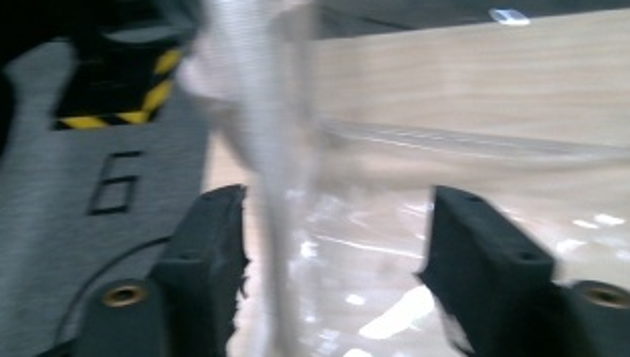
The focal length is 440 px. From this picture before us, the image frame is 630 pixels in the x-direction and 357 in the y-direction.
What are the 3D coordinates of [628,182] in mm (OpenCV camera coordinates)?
(190, 3, 270)

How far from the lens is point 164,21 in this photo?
157.3 centimetres

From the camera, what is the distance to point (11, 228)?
1094 millimetres

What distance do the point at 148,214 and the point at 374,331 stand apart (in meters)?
0.966

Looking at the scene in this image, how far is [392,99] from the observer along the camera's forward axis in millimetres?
335

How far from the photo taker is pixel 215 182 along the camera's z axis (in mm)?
301

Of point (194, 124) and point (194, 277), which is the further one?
point (194, 124)

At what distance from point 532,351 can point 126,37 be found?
1.705 meters

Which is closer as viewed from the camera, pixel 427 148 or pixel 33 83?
pixel 427 148

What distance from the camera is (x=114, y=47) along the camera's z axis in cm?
142.8

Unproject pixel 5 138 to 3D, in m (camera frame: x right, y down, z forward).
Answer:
(-0.852, -0.111, 1.176)

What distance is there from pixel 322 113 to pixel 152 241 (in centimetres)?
82.7

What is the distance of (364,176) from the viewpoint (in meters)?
0.293

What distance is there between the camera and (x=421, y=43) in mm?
374

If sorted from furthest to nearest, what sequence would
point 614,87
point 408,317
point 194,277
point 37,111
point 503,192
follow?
point 37,111 → point 614,87 → point 503,192 → point 408,317 → point 194,277

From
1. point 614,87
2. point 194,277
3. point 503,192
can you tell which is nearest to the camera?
point 194,277

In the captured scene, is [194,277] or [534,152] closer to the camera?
[194,277]

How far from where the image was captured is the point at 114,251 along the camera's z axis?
3.355 ft

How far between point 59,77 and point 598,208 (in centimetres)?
163.4

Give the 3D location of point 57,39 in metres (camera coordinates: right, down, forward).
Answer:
(-0.864, -0.467, 1.459)

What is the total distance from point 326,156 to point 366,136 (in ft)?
0.109

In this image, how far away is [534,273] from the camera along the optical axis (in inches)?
2.89

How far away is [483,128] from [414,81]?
0.221 feet
